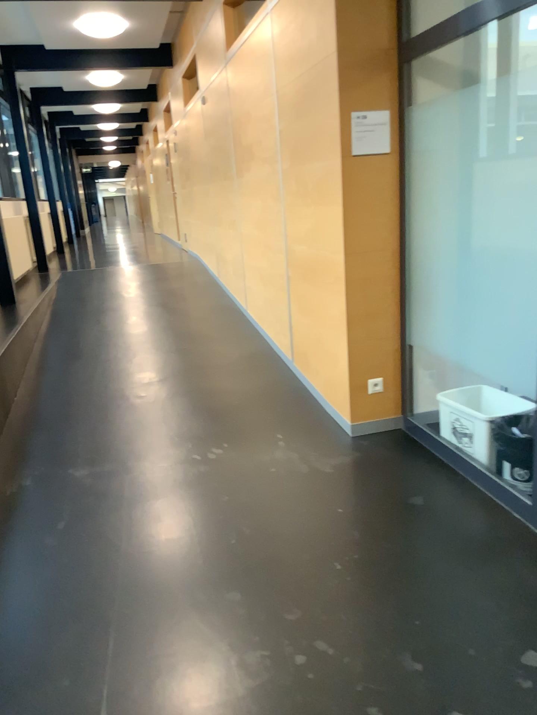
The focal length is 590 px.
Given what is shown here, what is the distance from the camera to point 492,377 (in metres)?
2.57

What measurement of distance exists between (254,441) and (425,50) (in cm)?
221

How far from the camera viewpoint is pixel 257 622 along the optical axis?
78.8 inches

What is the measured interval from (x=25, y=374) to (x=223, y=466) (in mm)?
2224

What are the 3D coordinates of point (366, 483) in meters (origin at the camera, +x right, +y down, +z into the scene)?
(0.48, 0.65, 2.90)

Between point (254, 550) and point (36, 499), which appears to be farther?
point (36, 499)

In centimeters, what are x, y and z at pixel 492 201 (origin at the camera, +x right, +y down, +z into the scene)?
(92, -61, 241)

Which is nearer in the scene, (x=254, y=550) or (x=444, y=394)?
(x=254, y=550)

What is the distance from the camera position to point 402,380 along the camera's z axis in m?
3.42

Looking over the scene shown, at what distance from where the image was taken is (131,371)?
15.2 feet

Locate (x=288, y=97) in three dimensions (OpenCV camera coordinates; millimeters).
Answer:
(135, -1635, 3846)

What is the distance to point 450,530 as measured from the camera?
2.45m

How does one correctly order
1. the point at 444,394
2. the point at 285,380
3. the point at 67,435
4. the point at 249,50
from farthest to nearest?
the point at 249,50 > the point at 285,380 > the point at 67,435 > the point at 444,394

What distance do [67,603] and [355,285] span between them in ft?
6.67

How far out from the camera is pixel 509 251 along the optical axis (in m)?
2.37

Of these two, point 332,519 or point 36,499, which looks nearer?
point 332,519

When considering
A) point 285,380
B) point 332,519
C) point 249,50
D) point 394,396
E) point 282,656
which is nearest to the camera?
point 282,656

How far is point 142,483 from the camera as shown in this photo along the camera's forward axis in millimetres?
3037

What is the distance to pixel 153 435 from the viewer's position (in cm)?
359

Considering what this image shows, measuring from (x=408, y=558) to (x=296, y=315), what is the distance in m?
2.22

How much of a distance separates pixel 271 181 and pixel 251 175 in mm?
600

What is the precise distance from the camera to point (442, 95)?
307 cm

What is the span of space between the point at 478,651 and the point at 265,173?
3.63 meters
